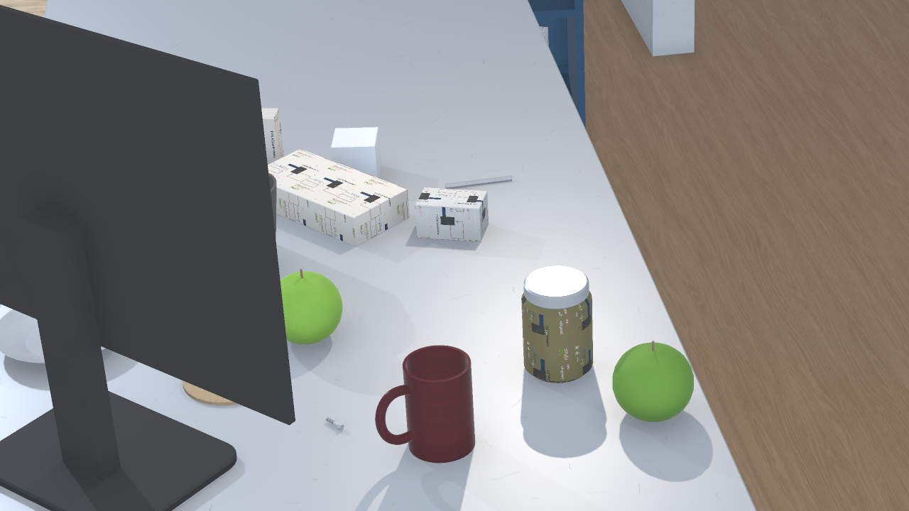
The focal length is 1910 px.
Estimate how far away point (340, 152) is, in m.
2.35
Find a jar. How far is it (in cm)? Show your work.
Pixel: (557, 324)
Opposite edges: (556, 266), (558, 382)
Span in pixels = √((558 − 556)² + (382 − 266)²) = 116 px
Physical span ≈ 11.9 cm
Depth = focal length × physical span ÷ span in pixels = 1910 × 11.9 ÷ 116 = 195.9 cm
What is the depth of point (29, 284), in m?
1.81
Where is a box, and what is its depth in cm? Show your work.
Pixel: (452, 214)
Opposite edges: (416, 212), (488, 216)
Span in pixels = √((488 − 416)² + (216 − 212)²) = 72 px
Physical span ≈ 8.4 cm
Depth = focal length × physical span ÷ span in pixels = 1910 × 8.4 ÷ 72 = 222.8 cm
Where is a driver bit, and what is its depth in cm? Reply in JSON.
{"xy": [479, 182], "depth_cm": 235.2}
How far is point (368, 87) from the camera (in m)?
2.63
